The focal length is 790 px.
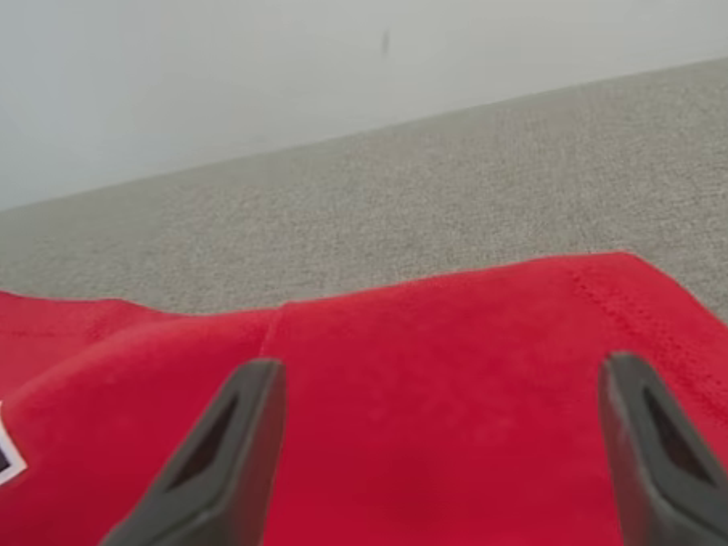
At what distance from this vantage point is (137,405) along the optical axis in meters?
0.183

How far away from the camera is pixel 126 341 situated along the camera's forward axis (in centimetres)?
18.9

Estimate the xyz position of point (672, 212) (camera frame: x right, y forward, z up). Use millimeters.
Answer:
(99, 244, 19)

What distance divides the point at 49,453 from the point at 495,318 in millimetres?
102

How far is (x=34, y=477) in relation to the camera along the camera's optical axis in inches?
7.09

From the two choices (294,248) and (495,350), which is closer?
(495,350)

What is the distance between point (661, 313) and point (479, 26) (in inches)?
14.94

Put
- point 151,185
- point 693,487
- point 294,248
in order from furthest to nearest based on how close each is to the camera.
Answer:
point 151,185 > point 294,248 > point 693,487

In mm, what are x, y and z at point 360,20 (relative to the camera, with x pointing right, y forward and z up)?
(-1, 517, 162)

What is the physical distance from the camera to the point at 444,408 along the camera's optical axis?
0.171 metres

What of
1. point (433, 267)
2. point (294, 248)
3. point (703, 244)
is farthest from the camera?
point (294, 248)

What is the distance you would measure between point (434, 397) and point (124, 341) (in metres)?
0.073

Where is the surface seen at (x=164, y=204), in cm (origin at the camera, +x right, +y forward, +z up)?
(-8.9, 37.3, 3.1)

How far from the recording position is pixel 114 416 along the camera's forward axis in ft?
0.599

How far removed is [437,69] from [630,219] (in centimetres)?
30.5

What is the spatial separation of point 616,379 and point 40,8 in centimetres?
54.1

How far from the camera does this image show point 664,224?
0.784ft

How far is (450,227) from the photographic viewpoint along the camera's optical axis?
0.899 ft

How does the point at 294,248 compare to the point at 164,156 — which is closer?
the point at 294,248

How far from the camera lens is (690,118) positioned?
0.301 meters

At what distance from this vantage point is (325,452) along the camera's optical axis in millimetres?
175

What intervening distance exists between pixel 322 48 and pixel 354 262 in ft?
0.976

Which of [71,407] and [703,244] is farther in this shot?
[703,244]
